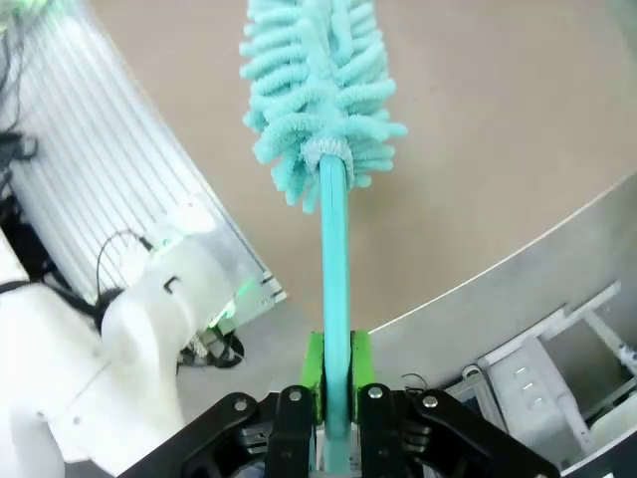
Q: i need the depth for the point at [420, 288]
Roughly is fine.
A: Roughly 43cm from the viewpoint.
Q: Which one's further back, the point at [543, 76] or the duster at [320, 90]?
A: The point at [543, 76], by depth.
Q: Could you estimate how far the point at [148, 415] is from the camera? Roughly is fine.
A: Maybe 29cm.
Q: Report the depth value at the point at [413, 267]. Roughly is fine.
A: 42cm or so.
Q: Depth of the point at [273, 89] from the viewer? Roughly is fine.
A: Its depth is about 14cm.
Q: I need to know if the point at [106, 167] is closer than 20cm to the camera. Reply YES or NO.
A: NO
